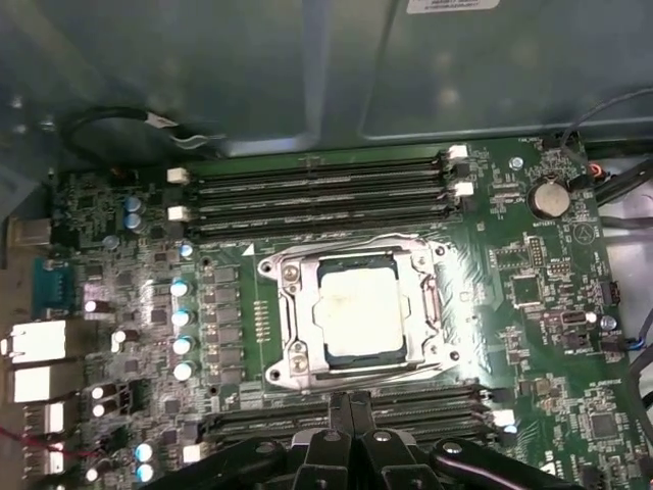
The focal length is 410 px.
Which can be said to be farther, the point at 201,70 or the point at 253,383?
the point at 253,383

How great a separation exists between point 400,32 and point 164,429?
0.21m

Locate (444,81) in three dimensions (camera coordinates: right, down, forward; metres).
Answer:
(0.052, -0.074, 0.175)

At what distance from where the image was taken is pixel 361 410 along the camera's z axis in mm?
136

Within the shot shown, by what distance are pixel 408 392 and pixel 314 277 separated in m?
0.08

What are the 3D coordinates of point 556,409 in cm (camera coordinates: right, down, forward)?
(12.3, 8.5, 21.3)

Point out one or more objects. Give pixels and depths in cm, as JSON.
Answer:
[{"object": "cpu", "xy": [357, 308], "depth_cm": 20.9}, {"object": "green motherboard", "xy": [531, 265], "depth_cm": 22.5}]

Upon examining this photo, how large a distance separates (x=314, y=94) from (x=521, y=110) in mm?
112

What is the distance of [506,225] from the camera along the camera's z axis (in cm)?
22.8

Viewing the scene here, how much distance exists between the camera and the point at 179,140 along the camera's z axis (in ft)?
0.66

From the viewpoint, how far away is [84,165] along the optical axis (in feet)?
0.71

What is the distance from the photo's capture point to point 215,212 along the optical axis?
21.8 centimetres

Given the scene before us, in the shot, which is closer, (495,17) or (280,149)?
(495,17)

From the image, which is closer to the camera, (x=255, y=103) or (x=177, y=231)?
(x=255, y=103)

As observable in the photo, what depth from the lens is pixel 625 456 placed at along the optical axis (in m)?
0.21

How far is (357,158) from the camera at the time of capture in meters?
0.23

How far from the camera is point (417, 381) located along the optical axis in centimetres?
21.0

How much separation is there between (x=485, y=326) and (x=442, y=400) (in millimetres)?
46
